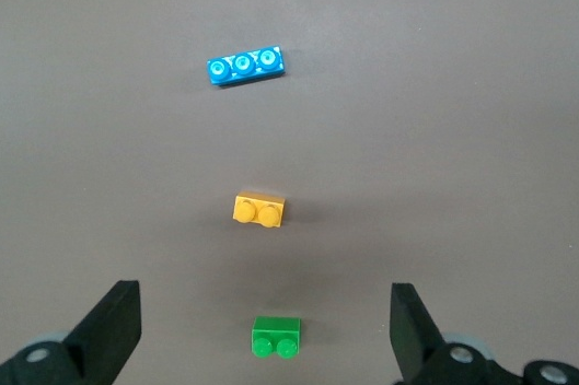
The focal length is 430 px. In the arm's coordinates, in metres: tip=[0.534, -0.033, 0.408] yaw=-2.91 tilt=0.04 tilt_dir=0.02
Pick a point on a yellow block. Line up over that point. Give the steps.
Yellow block: pixel (255, 208)
Going straight down, the gripper lands at: (300, 152)
Gap right in the picture ≈ -0.058 m
Gap up in the picture ≈ -0.066 m
Picture right, in the arm's axes = (cos(yaw), sin(yaw)) = (cos(-2.91), sin(-2.91)) = (-0.973, -0.230)
Picture up, in the arm's axes = (-sin(yaw), cos(yaw)) = (0.230, -0.973)
Move = gap right × picture right + gap up × picture up = -0.058 × (-0.973, -0.230) + (-0.066) × (0.230, -0.973) = (0.041, 0.078) m
Target = tip + move = (0.534, -0.033) + (0.041, 0.078) = (0.575, 0.045) m
Length of the move = √(0.041² + 0.078²) = 0.088 m
Lined up already (within 0.02 m)? 0.088 ≥ 0.02, so no
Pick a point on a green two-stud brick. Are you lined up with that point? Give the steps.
Green two-stud brick: pixel (275, 334)
Going straight down, the gripper lands at: (300, 152)
Gap right in the picture ≈ -0.035 m
Gap up in the picture ≈ -0.233 m
Picture right, in the arm's axes = (cos(yaw), sin(yaw)) = (cos(-2.91), sin(-2.91)) = (-0.973, -0.230)
Picture up, in the arm's axes = (-sin(yaw), cos(yaw)) = (0.230, -0.973)
Move = gap right × picture right + gap up × picture up = -0.035 × (-0.973, -0.230) + (-0.233) × (0.230, -0.973) = (-0.020, 0.235) m
Target = tip + move = (0.534, -0.033) + (-0.020, 0.235) = (0.514, 0.202) m
Length of the move = √((-0.020)² + 0.235²) = 0.236 m
Lined up (within 0.02 m)? 0.236 ≥ 0.02, so no
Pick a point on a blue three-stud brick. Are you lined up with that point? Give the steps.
Blue three-stud brick: pixel (241, 67)
Going straight down, the gripper lands at: (300, 152)
Gap right in the picture ≈ -0.072 m
Gap up in the picture ≈ 0.114 m
Picture right, in the arm's axes = (cos(yaw), sin(yaw)) = (cos(-2.91), sin(-2.91)) = (-0.973, -0.230)
Picture up, in the arm's axes = (-sin(yaw), cos(yaw)) = (0.230, -0.973)
Move = gap right × picture right + gap up × picture up = -0.072 × (-0.973, -0.230) + 0.114 × (0.230, -0.973) = (0.096, -0.094) m
Target = tip + move = (0.534, -0.033) + (0.096, -0.094) = (0.630, -0.127) m
Length of the move = √(0.096² + (-0.094)²) = 0.134 m
Lined up (within 0.02 m)? 0.134 ≥ 0.02, so no
